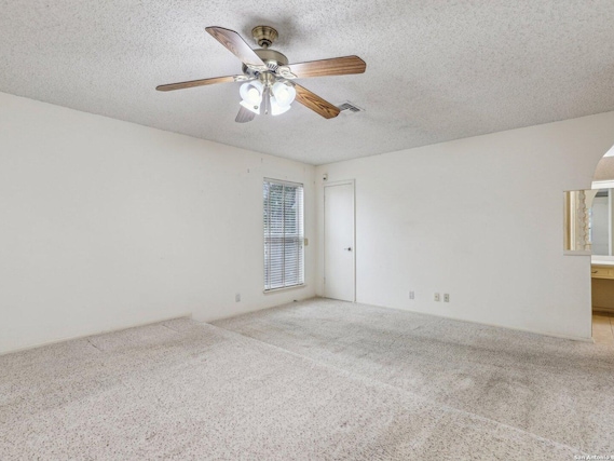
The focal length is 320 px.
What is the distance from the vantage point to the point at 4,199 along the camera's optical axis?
2.93m

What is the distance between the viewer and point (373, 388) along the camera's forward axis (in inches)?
82.4

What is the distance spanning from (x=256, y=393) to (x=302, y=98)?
6.84 ft

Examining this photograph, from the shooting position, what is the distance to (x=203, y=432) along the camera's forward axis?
1.74m

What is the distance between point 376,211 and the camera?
16.5 feet

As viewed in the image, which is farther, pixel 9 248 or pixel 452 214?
pixel 452 214

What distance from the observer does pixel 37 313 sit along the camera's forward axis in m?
3.07

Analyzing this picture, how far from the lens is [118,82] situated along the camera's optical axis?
269cm

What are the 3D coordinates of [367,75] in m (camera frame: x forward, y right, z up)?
(2.49, 0.48, 1.23)

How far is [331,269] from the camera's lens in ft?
18.3

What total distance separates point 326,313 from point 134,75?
11.7 feet

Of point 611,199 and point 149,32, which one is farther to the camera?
point 611,199

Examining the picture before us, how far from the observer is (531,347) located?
313 cm

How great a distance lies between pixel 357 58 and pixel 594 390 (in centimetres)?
286

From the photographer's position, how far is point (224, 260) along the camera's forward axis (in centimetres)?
449

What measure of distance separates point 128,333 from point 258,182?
2590mm

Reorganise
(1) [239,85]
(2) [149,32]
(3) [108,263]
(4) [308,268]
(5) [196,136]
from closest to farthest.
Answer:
(2) [149,32]
(1) [239,85]
(3) [108,263]
(5) [196,136]
(4) [308,268]

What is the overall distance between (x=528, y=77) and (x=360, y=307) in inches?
141

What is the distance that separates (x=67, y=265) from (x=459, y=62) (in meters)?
3.94

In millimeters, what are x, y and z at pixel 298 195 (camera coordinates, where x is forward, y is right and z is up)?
(5580, -142, 605)

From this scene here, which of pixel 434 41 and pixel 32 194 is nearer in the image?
pixel 434 41

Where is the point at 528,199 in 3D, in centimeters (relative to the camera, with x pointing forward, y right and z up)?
(362, 262, 37)

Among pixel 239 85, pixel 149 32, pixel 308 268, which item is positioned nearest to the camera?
pixel 149 32
